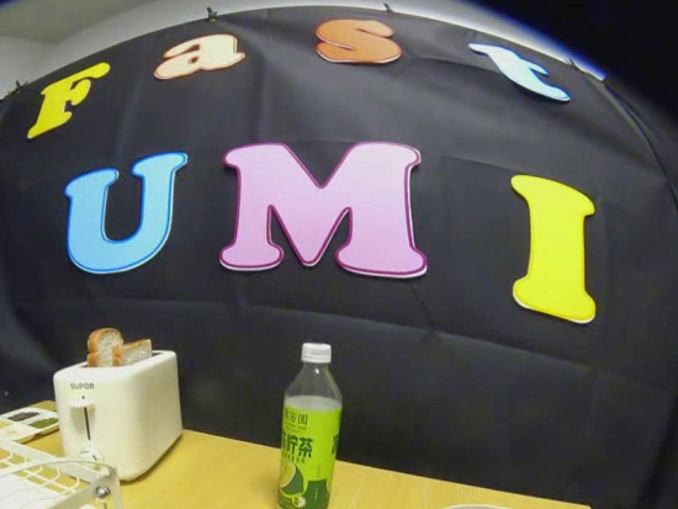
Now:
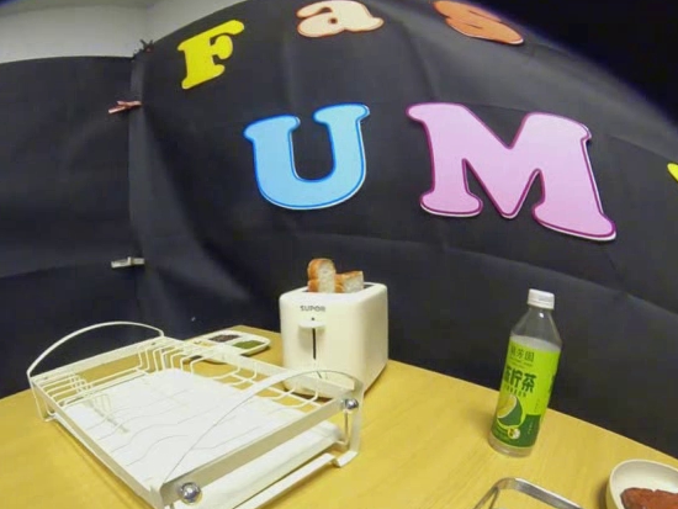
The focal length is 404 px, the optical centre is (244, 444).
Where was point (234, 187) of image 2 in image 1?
[47, 250]
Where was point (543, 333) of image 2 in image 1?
[321, 390]
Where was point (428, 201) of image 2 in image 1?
[227, 256]
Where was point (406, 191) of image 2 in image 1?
[207, 247]
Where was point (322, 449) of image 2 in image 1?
out of view
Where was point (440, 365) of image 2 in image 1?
[237, 431]
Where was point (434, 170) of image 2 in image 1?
[238, 221]
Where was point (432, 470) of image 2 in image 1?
out of view
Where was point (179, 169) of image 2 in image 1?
[2, 230]
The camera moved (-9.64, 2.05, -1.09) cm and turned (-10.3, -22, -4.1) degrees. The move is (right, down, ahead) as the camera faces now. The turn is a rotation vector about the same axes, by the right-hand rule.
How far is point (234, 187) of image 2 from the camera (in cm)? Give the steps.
Same point in image 1: (47, 250)
Lens distortion: too large to triangulate
Depth by eye ≈ 76.0 cm
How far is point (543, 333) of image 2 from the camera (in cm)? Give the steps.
Same point in image 1: (321, 390)
Lens distortion: too large to triangulate
Depth by eye ≈ 32.6 cm
